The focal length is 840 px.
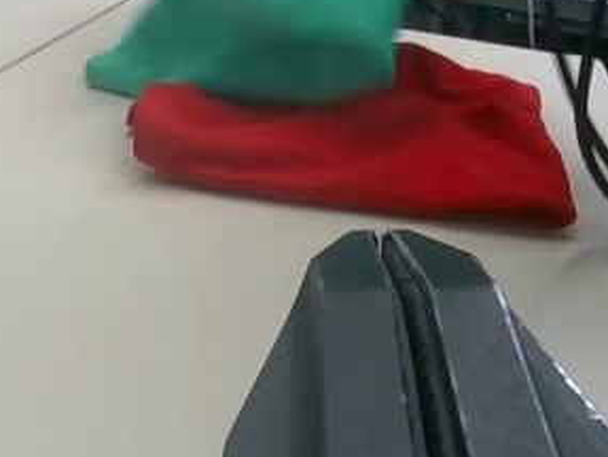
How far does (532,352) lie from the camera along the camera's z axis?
7.3cm

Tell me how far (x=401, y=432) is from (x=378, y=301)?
0.62 inches

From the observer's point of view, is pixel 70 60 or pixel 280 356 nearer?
pixel 280 356

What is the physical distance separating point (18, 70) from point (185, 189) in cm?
18.4

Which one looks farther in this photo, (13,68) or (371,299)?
(13,68)

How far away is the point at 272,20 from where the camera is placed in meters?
0.39

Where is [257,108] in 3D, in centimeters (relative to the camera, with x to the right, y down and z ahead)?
(-2.4, -6.0, 41.6)

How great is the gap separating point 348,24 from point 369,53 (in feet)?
0.07

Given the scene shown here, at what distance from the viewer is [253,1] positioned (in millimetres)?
389

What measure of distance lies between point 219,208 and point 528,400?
0.30m

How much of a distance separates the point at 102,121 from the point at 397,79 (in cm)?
15.7

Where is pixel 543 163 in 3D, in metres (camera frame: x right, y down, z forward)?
(0.110, -0.030, 0.391)

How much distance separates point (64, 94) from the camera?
47.0 cm

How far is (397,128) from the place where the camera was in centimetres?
40.8

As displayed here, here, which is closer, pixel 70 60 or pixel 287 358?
pixel 287 358

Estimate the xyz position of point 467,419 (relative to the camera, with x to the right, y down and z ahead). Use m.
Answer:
(0.012, 0.014, 0.064)

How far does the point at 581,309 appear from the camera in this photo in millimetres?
327

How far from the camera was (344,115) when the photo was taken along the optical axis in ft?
1.35

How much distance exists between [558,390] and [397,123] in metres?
0.35

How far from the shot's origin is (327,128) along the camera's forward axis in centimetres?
40.1

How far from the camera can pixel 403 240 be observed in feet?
0.29
